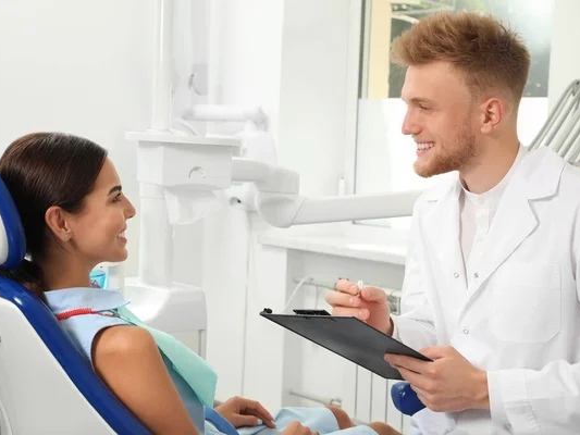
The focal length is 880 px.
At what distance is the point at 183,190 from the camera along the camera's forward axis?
97.2 inches

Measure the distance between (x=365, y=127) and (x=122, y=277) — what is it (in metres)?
1.10

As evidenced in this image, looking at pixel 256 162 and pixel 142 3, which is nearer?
pixel 256 162

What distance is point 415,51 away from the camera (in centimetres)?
175

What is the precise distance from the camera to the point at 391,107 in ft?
10.7

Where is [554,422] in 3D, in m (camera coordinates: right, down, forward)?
(0.45, 0.35, 1.52)

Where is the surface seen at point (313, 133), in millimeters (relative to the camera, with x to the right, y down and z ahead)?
(90, -316, 3303)

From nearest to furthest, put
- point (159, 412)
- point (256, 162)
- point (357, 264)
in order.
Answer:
1. point (159, 412)
2. point (256, 162)
3. point (357, 264)

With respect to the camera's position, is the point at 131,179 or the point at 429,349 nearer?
the point at 429,349

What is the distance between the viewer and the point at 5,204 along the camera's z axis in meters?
1.36

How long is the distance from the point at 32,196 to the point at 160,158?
0.92 meters

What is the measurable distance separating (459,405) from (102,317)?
641 mm

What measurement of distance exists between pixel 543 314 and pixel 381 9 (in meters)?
1.94

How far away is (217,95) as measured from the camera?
11.0 feet

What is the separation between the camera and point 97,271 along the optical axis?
2750 mm

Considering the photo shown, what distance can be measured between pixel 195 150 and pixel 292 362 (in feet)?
3.55

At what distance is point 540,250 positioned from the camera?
1.61 m

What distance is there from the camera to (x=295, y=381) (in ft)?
10.6

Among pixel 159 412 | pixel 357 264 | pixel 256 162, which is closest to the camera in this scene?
pixel 159 412

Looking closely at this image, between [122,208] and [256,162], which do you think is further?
[256,162]

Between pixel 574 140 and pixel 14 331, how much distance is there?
1.27 m

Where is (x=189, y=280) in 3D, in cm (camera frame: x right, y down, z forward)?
(-39, 24, 342)

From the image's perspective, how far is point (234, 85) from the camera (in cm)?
331
